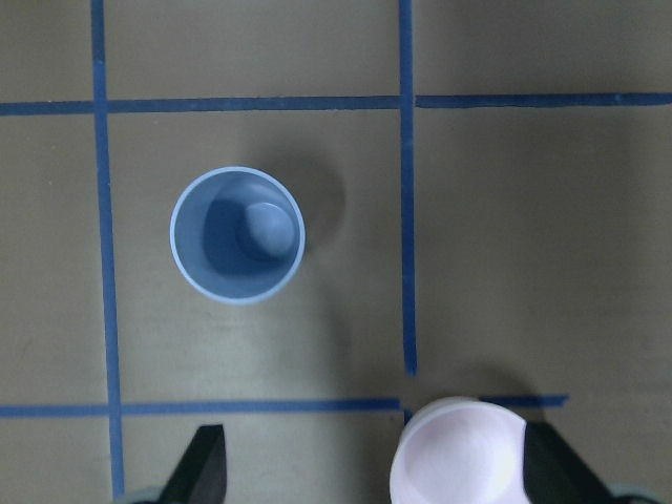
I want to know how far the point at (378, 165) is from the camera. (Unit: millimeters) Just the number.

382

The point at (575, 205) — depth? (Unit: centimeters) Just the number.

38

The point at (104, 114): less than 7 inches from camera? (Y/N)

N.

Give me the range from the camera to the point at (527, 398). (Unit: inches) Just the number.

16

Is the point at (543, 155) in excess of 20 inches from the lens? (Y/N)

N.

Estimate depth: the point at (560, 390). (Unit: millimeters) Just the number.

394

